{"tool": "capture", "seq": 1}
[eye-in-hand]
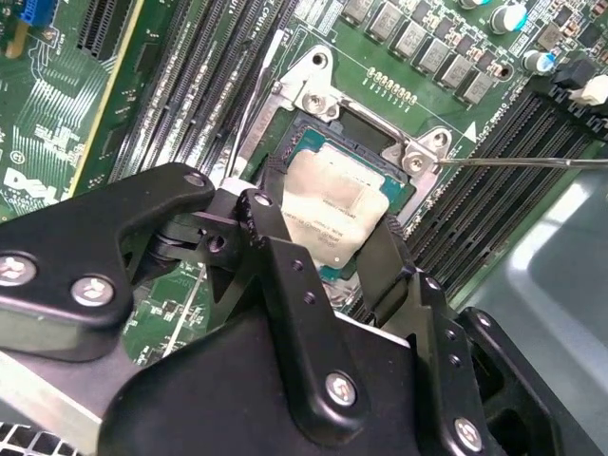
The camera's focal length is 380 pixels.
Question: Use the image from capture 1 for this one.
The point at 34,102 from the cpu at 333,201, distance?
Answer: 117mm or so.

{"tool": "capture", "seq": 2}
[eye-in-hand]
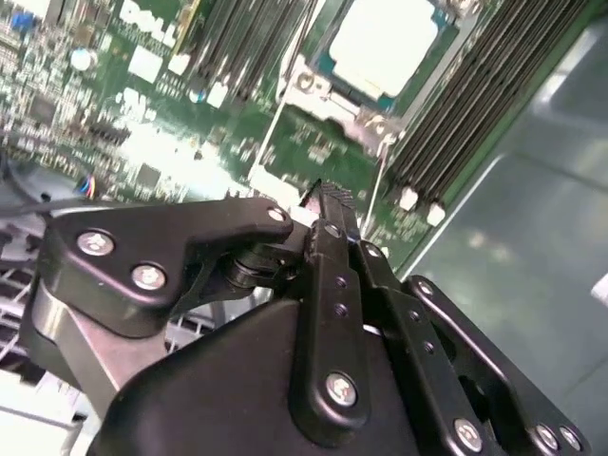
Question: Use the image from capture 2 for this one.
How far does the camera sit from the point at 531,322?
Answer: 155mm.

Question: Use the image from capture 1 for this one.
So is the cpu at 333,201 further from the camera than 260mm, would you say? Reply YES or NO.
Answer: NO

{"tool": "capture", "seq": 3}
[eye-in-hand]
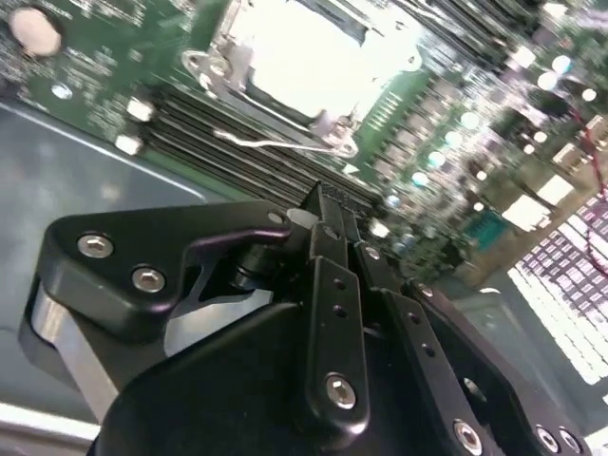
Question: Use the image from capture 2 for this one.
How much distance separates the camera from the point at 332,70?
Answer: 190mm, roughly.

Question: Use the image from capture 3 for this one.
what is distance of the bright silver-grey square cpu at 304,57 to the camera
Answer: 183mm or so.

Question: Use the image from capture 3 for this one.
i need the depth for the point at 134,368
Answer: The depth is 67mm.

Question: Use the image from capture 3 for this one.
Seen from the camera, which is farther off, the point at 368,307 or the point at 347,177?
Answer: The point at 347,177 is the farther one.

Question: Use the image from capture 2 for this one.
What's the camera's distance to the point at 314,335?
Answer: Maybe 74mm.

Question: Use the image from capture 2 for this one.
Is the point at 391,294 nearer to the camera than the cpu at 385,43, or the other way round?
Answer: It's the point at 391,294.

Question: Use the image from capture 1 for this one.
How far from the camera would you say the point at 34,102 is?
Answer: Around 137mm.

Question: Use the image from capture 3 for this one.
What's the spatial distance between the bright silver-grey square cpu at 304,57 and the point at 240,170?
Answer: That's roughly 74mm.

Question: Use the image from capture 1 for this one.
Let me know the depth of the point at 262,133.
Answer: Close to 145mm.

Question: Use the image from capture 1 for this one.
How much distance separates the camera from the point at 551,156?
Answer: The camera is 154mm from the point at 551,156.

